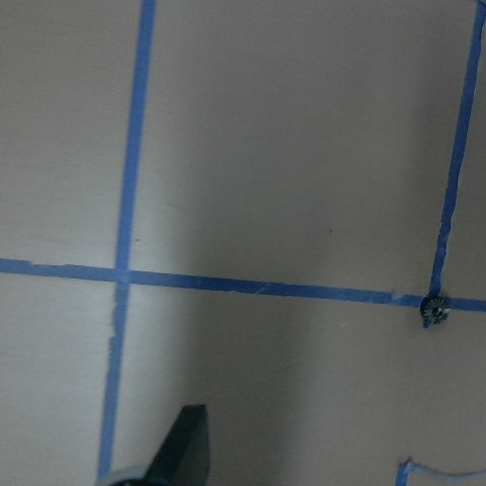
whats the distance gripper tips -> the small black toothed bearing gear at 435,306
Roughly is fine. Answer in a sentence. -> Measured at the fingertips, my distance to the small black toothed bearing gear at 435,306 is 240 mm.
